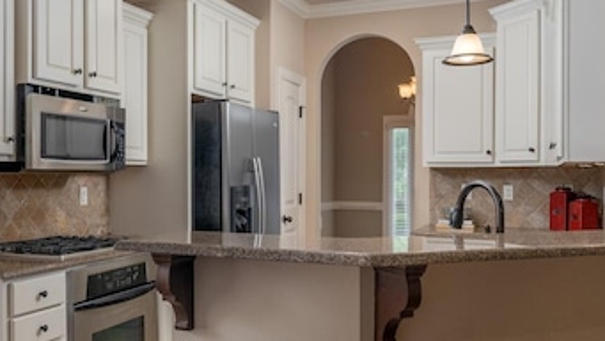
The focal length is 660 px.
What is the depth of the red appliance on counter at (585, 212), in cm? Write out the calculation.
Opposite edges: (585, 194), (585, 230)
True size: about 23.3 cm
Size in pixels = 230 - 194 = 36 px
Depth = focal length * true size / size in pixels = 660 * 23.3 / 36 = 427.2 cm
